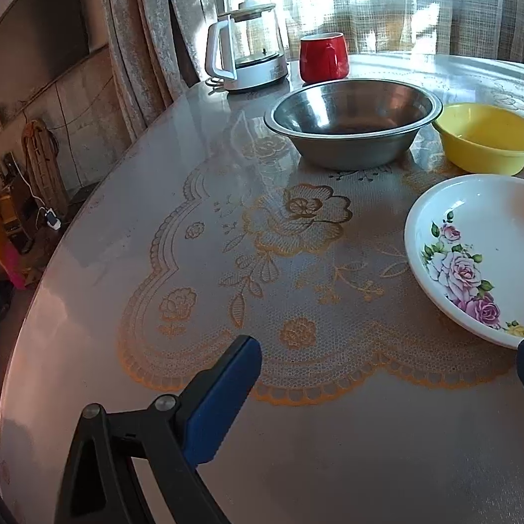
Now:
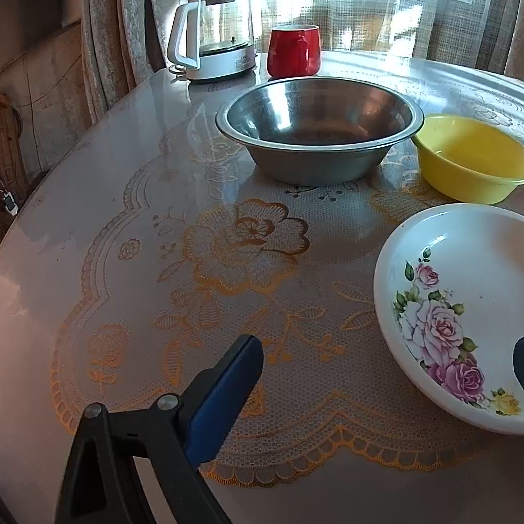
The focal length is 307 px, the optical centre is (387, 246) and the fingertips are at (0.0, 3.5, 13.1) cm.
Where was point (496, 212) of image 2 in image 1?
[509, 181]
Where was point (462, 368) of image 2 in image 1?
[480, 303]
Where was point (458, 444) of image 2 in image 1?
[480, 366]
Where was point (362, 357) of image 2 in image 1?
[398, 297]
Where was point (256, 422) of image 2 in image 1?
[308, 351]
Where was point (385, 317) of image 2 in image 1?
[416, 265]
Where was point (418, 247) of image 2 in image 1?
[442, 211]
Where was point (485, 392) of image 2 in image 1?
[501, 322]
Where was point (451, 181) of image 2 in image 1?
[471, 158]
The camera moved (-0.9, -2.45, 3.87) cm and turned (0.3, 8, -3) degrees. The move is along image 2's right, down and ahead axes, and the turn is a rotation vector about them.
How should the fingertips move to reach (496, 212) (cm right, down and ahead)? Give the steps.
Same point in image 1: (509, 181)
Lens distortion: too large to triangulate
Depth ≈ 20.7 cm
Right of the camera ≈ 7.7 cm
Down from the camera ≈ -2.4 cm
Offset = (right, down, depth) − fingertips = (7.7, -2.4, 20.7) − (0.0, 3.5, 13.1) = (7.7, -5.9, 7.6) cm
Between the fingers? no
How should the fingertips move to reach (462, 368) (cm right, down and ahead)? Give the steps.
Same point in image 1: (480, 303)
Lens distortion: too large to triangulate
Depth ≈ 14.5 cm
Right of the camera ≈ 3.8 cm
Down from the camera ≈ 6.2 cm
Offset = (right, down, depth) − fingertips = (3.8, 6.2, 14.5) − (0.0, 3.5, 13.1) = (3.8, 2.7, 1.4) cm
Between the fingers? no
